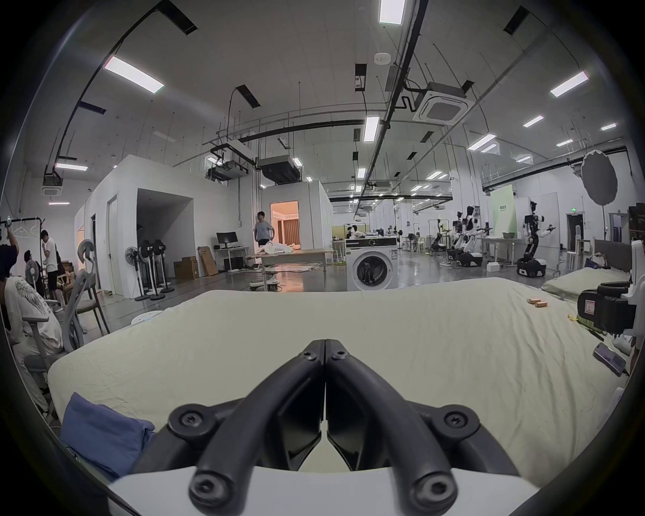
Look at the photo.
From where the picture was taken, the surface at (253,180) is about six hundred thirty centimetres away.
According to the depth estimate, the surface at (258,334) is fifty-seven centimetres from the camera.
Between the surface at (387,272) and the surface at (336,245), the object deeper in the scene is the surface at (336,245).
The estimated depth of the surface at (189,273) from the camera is four hundred forty-five centimetres.
